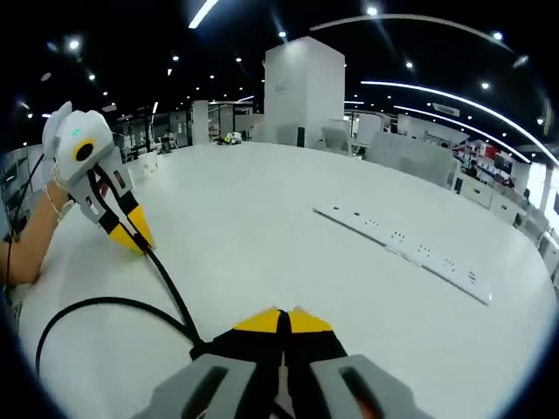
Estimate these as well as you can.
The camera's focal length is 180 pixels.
Estimate how far from the lens the surface at (366, 305) is. Answer in centimetres.
=> 13.1 cm
Estimate how far from the lens the surface at (407, 159) is. Answer in centimetres.
=> 68.5 cm
Estimate how far from the lens the surface at (154, 108) is. Answer in centimetres.
=> 407.7 cm
